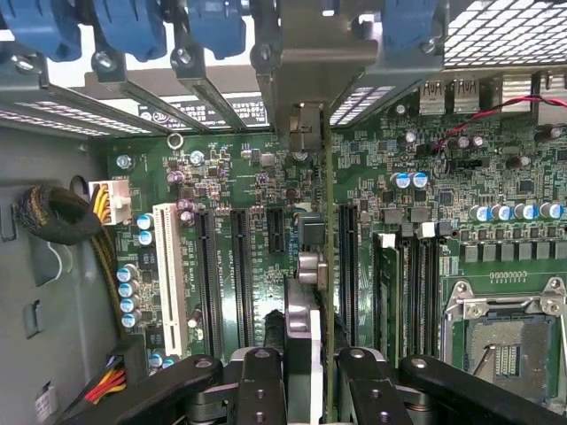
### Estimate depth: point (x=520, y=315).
0.206 meters

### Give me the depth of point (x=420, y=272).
0.201 meters

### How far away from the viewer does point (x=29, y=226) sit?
0.137 meters

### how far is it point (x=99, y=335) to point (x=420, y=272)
0.185 meters

